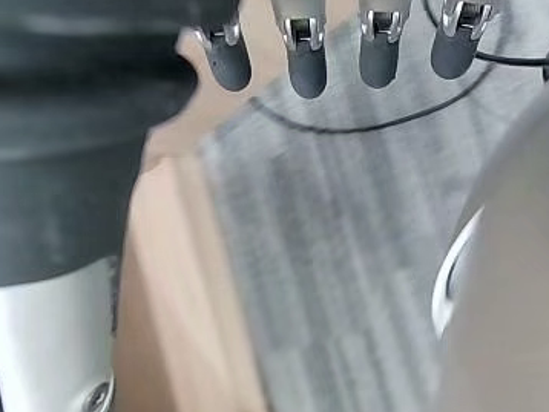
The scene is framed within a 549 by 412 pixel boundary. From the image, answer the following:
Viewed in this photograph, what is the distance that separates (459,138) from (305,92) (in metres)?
0.497

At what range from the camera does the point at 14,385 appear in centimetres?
6.7

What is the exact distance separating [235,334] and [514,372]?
60.0 centimetres

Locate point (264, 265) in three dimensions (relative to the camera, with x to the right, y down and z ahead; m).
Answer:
(-0.015, 0.094, 0.758)

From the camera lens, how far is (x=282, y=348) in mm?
742

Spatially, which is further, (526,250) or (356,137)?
(356,137)

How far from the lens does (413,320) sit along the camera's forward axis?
2.102 feet

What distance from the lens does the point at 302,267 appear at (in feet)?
2.375

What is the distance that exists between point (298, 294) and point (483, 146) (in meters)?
0.336

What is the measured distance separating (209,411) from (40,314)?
0.732 meters

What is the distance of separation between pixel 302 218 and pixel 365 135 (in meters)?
0.155

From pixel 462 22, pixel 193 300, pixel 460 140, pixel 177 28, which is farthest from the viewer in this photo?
pixel 193 300

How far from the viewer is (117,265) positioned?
0.234 feet

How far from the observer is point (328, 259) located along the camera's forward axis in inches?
27.68

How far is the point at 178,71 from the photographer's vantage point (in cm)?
6.1

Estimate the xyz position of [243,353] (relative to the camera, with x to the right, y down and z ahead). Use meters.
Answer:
(-0.047, 0.224, 0.742)

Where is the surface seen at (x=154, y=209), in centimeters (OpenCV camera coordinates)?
(-19.2, 0.5, 77.8)

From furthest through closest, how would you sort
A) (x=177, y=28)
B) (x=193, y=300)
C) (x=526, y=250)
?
(x=193, y=300) → (x=526, y=250) → (x=177, y=28)

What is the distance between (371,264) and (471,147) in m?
0.205

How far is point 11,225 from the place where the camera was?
52mm

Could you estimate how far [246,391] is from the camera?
719 mm

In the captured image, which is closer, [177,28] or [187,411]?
[177,28]
